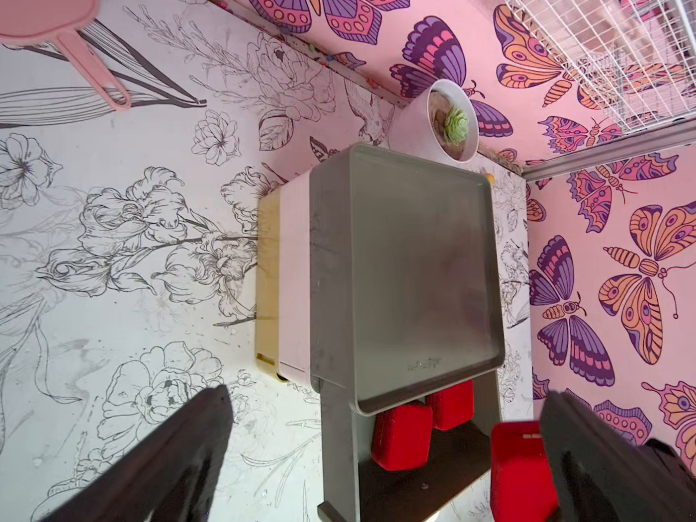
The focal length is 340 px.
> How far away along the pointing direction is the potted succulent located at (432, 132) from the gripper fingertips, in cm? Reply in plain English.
The gripper's remaining advance to be level with the potted succulent located at (432, 132) is 43.2 centimetres.
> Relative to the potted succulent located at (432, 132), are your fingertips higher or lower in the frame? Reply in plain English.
In the frame, the fingertips appear lower than the potted succulent located at (432, 132).
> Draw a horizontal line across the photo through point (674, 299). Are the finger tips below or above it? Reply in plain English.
In the photo, the finger tips are below point (674, 299).
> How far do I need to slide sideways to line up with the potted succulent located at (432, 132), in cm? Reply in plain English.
Measured sideways from the fingers, the position of the potted succulent located at (432, 132) is 6.4 centimetres to the right.
